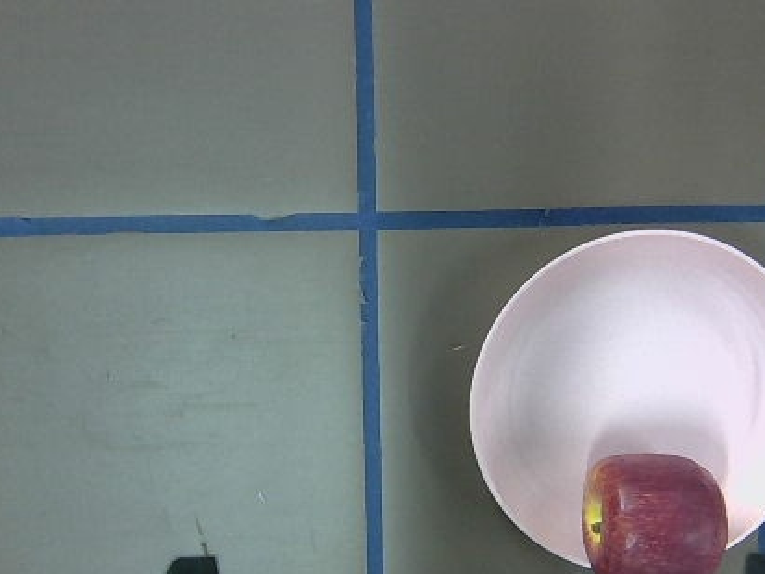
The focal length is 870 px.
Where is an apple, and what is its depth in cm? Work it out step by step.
Position in the image: (654, 510)
Edge pixels: (582, 522), (727, 522)
Size in the image = 727 − 582 = 145 px
Actual size ≈ 7.4 cm
Depth = focal length × actual size / size in the image = 870 × 7.4 / 145 = 44.4 cm
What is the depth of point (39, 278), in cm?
47.8
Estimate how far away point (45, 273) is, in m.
0.478
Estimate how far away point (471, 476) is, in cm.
50.9
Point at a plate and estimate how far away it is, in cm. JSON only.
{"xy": [654, 341], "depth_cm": 49.1}
